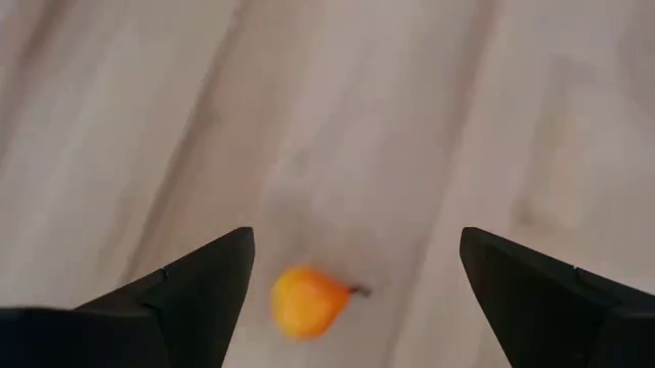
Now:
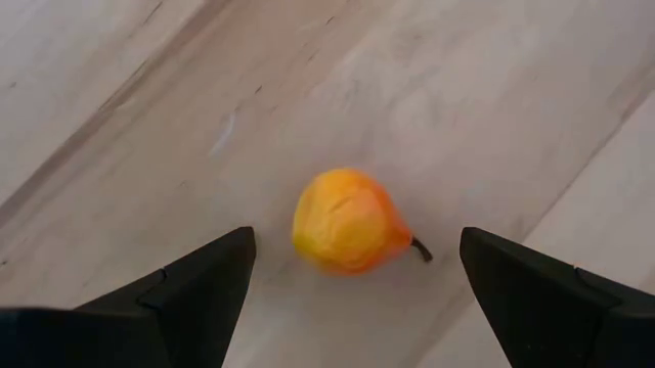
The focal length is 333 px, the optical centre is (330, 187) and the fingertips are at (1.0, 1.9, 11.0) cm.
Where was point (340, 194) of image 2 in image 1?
[295, 291]
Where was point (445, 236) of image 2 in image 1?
[374, 274]
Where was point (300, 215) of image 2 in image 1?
[277, 313]
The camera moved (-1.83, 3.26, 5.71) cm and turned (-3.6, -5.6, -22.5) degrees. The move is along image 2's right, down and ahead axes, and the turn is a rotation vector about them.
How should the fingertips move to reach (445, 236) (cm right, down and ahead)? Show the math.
In image 1: (374, 274)
Lens distortion: small
Corrected for the turn = (374, 274) rotated by (3.6, 5.6, 22.5) degrees = (373, 270)
Parallax in x = 373 - 445 = -72 px
Pixels from centre = 373 - 330 = 43 px
Depth = (focal length * move right - pixels from centre * move ahead) / parallax = (333 * (-1.83) - 43 * 5.71) / (-72) = (-609.39 - 245.53) / (-72) = -854.92 / (-72) = 11.9 cm
Right of the camera = (x - centre x) * depth / focal length = (445 - 330) * 11.9 / 333 = 4.1 cm
Down from the camera = (y - centre y) * depth / focal length = (236 - 187) * 11.9 / 333 = 1.8 cm
From the fingertips = (right, down, depth) - fingertips = (4.1, 1.8, 11.9) - (1.0, 1.9, 11.0) = (3.1, -0.1, 0.9) cm
Between the fingers? maybe
